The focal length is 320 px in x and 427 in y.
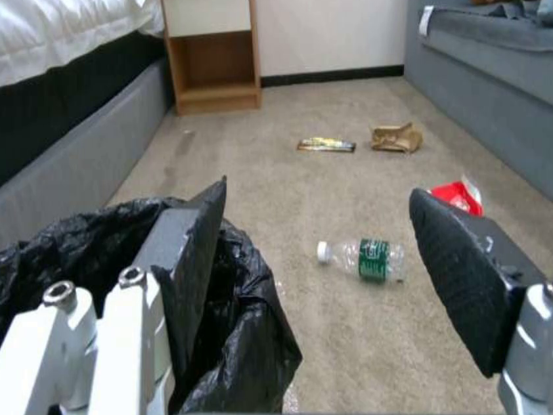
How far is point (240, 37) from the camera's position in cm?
169.8

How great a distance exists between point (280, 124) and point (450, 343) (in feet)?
3.282

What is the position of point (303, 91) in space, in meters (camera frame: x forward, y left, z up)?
(1.752, -0.149, 0.476)

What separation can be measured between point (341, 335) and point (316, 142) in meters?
0.719

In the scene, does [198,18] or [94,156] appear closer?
[94,156]

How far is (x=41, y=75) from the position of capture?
2.522ft

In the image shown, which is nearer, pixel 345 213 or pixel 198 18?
pixel 345 213

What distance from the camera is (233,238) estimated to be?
0.974ft

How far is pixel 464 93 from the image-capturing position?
1167 mm

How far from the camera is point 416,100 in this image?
1507 mm

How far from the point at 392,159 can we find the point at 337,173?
20.5 cm

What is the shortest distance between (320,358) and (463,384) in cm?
22.9

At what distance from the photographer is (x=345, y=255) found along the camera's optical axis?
0.694 metres

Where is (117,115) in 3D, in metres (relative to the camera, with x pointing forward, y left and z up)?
(1.064, 0.516, 0.226)

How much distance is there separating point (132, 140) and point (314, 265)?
0.784m

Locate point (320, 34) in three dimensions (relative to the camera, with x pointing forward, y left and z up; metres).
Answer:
(1.765, -0.249, 0.720)

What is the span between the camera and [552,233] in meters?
0.735

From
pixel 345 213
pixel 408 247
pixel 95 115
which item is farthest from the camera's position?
pixel 95 115

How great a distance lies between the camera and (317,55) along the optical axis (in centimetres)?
180.3

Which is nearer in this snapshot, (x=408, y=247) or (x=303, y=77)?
(x=408, y=247)

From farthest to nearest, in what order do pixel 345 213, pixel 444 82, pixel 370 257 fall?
pixel 444 82, pixel 345 213, pixel 370 257

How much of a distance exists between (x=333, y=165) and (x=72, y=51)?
77.4 centimetres

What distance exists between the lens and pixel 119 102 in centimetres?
109.7
